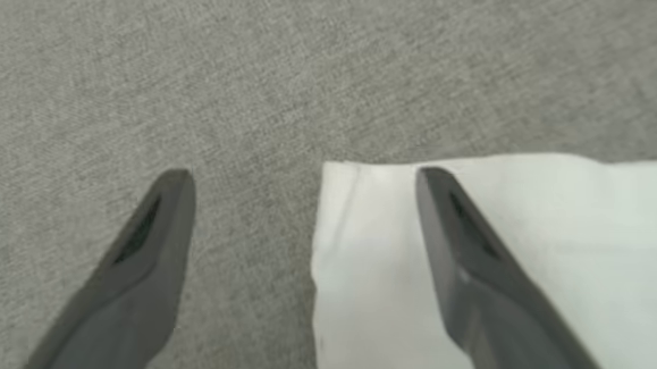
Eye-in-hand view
### How much distance separates the camera from the spot at pixel [446, 134] (meters)? Leave out the unit.
0.115

### Camera distance of the spot at pixel [291, 139] (meters)? Leave out the unit.
0.121

### So how far away from us is the spot at pixel [169, 157] in this picture (meters)? Leave out the unit.
0.127

